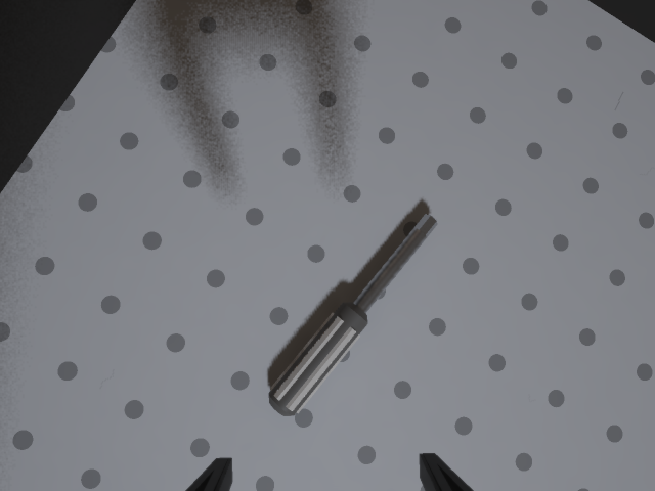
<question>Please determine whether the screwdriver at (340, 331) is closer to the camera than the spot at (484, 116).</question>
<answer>yes</answer>
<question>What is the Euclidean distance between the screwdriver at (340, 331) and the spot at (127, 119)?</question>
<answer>6.0 in</answer>
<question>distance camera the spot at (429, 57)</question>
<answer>9.9 in</answer>
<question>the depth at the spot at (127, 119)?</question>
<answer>9.1 in</answer>
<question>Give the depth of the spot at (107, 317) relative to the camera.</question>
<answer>8.8 in</answer>
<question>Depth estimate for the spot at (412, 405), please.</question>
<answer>9.3 in</answer>
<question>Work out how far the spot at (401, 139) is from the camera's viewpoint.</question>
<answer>9.7 in</answer>
